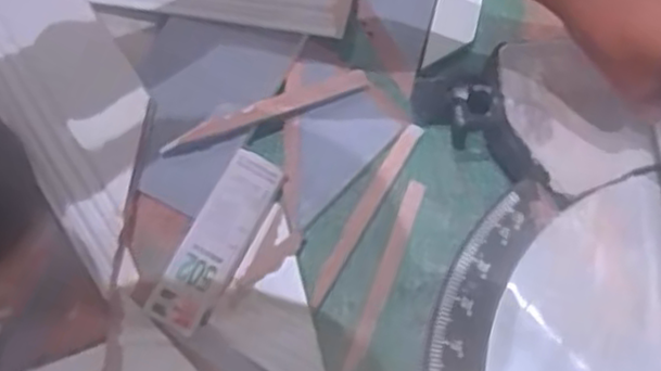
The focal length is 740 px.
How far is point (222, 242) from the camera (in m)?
0.494
